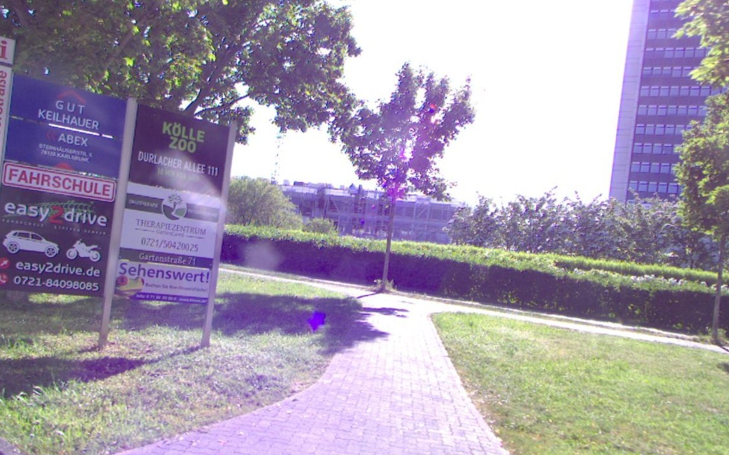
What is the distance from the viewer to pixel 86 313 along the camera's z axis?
968 centimetres

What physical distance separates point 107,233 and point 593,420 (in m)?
5.78

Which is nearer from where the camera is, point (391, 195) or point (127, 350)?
point (127, 350)

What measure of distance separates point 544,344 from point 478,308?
6759 millimetres

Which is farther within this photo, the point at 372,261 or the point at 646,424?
the point at 372,261

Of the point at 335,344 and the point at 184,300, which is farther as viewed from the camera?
the point at 335,344

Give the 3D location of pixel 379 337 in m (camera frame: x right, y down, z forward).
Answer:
(0.27, 1.91, 11.23)

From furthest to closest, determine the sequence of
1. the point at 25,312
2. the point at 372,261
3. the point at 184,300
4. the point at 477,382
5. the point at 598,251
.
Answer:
1. the point at 598,251
2. the point at 372,261
3. the point at 25,312
4. the point at 477,382
5. the point at 184,300

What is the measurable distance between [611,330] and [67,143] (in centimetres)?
1609

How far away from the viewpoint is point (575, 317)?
22.2 meters

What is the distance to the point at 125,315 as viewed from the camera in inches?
396

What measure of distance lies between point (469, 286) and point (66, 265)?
19.0m

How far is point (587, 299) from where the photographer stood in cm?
2280

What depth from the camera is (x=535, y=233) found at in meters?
41.6

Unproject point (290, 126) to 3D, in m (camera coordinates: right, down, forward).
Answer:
(-2.44, -3.16, 20.81)

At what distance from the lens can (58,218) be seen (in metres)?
6.92

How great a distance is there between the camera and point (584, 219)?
135 ft

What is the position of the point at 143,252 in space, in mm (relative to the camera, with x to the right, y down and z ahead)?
(-2667, 291, 7483)

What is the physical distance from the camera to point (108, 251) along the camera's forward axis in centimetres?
713

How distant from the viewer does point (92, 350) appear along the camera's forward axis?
23.6ft

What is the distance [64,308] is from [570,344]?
1013 cm

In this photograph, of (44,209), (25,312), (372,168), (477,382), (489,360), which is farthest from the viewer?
(372,168)

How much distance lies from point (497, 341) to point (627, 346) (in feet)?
12.6
